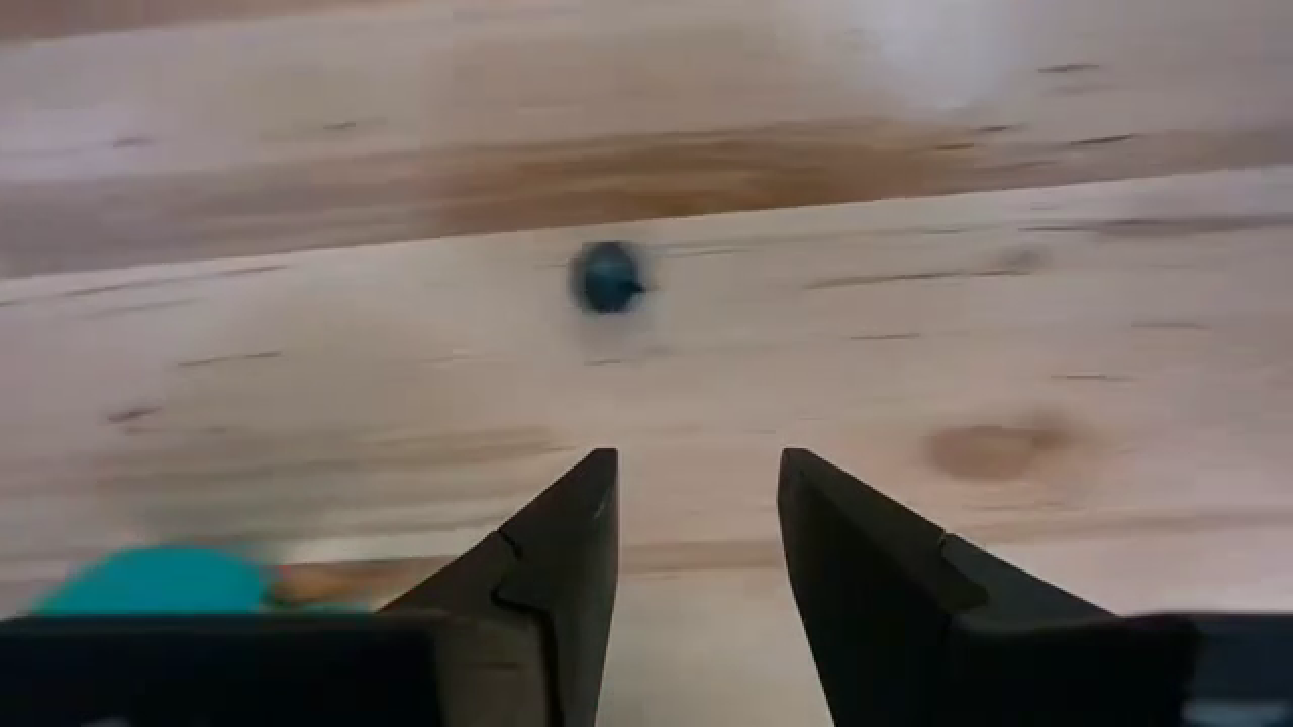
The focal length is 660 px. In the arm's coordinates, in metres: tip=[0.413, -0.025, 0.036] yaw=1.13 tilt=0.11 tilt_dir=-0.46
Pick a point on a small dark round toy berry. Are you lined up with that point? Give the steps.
Small dark round toy berry: at (609, 285)
Where the gripper would land: (695, 360)
Gap right in the image ~ -0.019 m
Gap up in the image ~ 0.020 m
Image right, in the arm's axes = (cos(yaw), sin(yaw)) = (cos(1.13), sin(1.13)) = (0.427, 0.904)
Image up, in the arm's axes = (-sin(yaw), cos(yaw)) = (-0.904, 0.427)
Move = gap right * image right + gap up * image up = -0.019 * (0.427, 0.904) + 0.020 * (-0.904, 0.427) = (-0.026, -0.009) m
Goal = tip + move = (0.413, -0.025) + (-0.026, -0.009) = (0.387, -0.034) m
Length of the move = sqrt((-0.026)**2 + (-0.009)**2) = 0.028 m
Lined up (within 0.02 m)? 0.028 >= 0.02, so no
